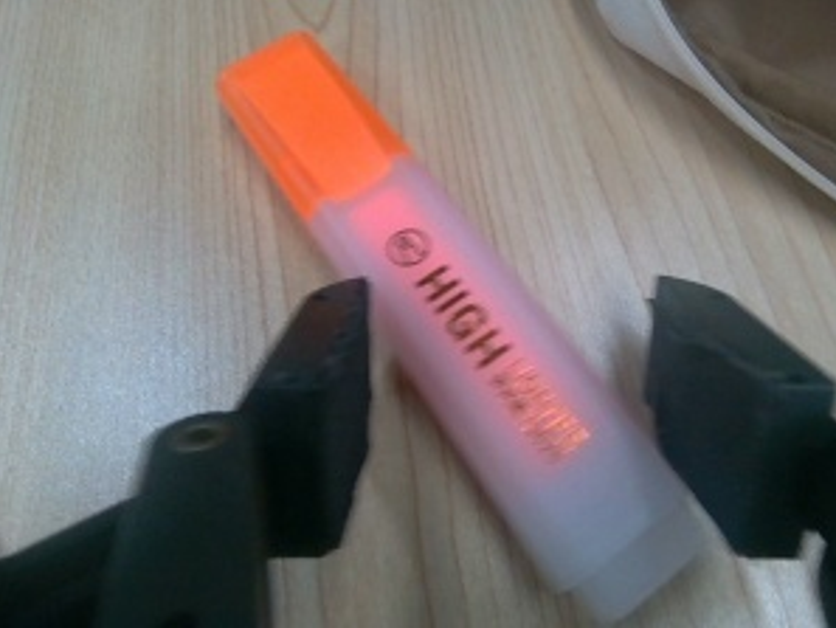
1. gripper aperture needed for the highlighter?
0.024 metres
2. Give the true size of the highlighter along its longest axis.
0.123 metres
3. Depth estimate for the highlighter, please.
0.093 metres
